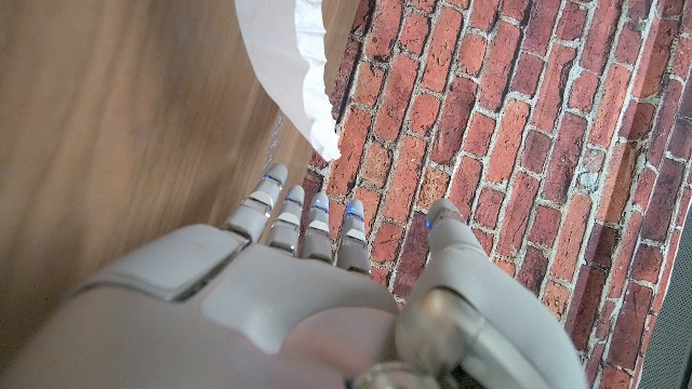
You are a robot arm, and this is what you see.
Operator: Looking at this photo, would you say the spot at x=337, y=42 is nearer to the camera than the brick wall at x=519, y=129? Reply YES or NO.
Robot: YES
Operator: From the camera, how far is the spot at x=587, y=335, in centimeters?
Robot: 55.2 centimeters
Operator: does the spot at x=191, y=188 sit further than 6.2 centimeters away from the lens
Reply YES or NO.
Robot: YES
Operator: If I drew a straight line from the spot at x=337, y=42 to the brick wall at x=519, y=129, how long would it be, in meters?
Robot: 0.436 meters
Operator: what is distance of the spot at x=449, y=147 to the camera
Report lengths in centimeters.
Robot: 54.2 centimeters
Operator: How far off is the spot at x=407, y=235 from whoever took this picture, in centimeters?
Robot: 53.9 centimeters
